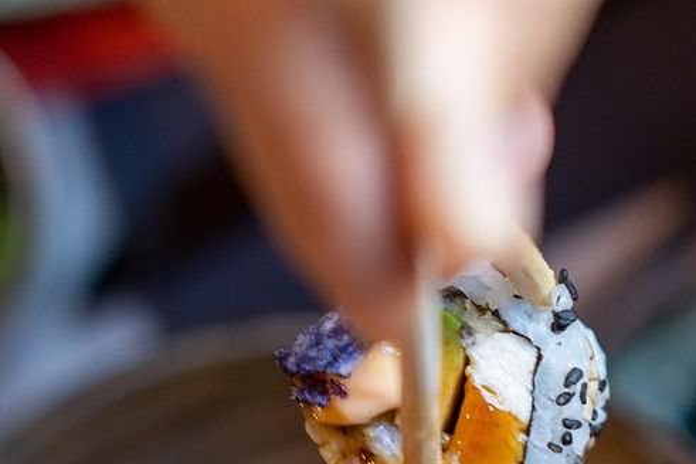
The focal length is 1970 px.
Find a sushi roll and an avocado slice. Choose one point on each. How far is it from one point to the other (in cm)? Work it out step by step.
Sushi roll: at (484, 409), depth ≈ 25.2 cm
Avocado slice: at (451, 368), depth ≈ 24.8 cm
Offset across the image ≈ 0.7 cm
Depth offset = 25.2 - 24.8 = 0.4 cm
Straight-line distance = sqrt(offset across the image^2 + depth offset^2) = sqrt(0.7^2 + 0.4^2) = 0.8 cm
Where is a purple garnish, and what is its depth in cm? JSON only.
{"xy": [322, 359], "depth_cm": 25.0}
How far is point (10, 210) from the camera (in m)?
0.485
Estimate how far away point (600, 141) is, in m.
0.484
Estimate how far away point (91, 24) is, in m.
0.512
